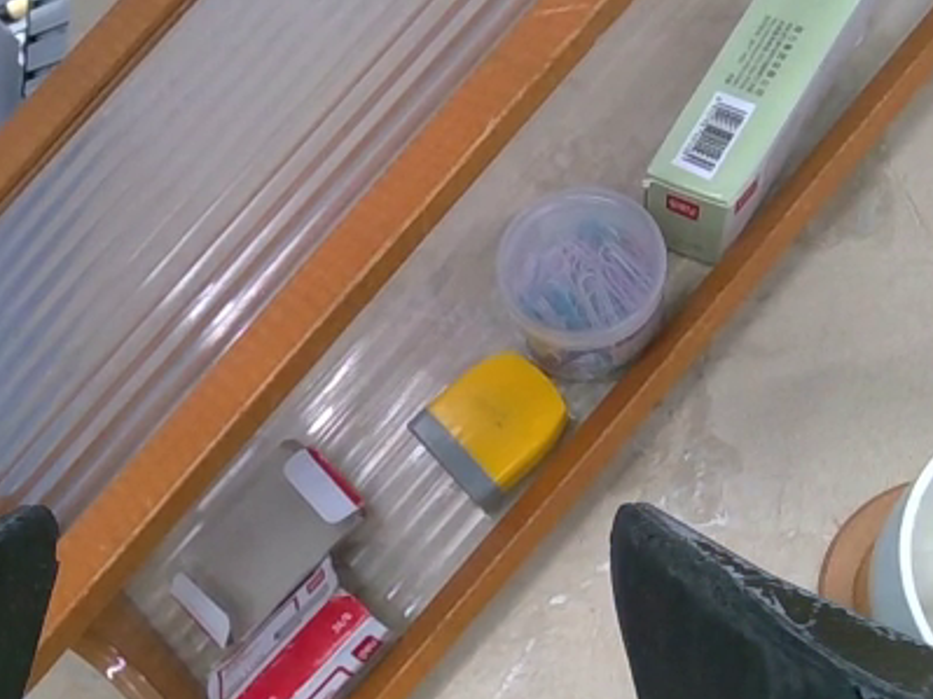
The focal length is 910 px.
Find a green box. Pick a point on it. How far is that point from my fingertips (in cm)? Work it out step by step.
Where the fingertips would meet: at (330, 525), depth ≈ 14.8 cm
Green box: at (721, 160), depth ≈ 31.8 cm
Ahead = object depth - fingertip depth = 31.8 - 14.8 = 17.0 cm
Right of the fingertips ≈ 12.8 cm
Down from the fingertips ≈ -9.9 cm
Total distance = √(ahead² + right² + down²) = √(17.0² + 12.8² + (-9.9)²) = 23.5 cm
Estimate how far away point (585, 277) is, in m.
0.32
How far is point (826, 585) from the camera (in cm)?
30.7
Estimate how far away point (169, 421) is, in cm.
23.2
